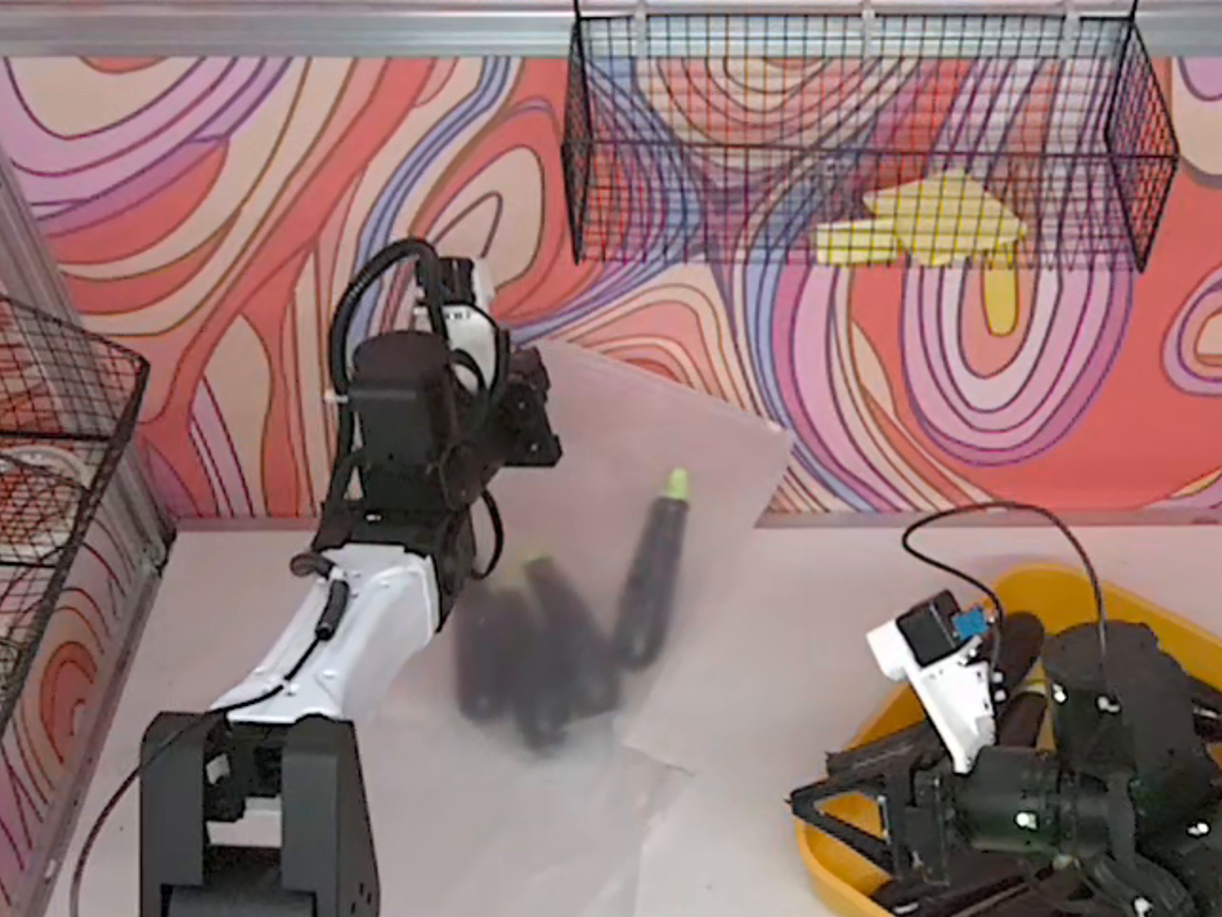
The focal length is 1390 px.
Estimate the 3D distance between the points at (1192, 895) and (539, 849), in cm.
52.2
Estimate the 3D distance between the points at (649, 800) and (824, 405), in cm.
37.9
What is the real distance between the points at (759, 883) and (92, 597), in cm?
62.6
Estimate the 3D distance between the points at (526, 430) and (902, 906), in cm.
40.9
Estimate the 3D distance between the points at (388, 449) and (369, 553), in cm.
7.6
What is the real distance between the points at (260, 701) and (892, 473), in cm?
71.0
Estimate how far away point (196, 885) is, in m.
0.618
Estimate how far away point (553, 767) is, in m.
1.065
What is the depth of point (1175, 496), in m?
1.257
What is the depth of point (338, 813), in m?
0.610
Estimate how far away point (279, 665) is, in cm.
67.2
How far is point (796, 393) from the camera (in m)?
1.172
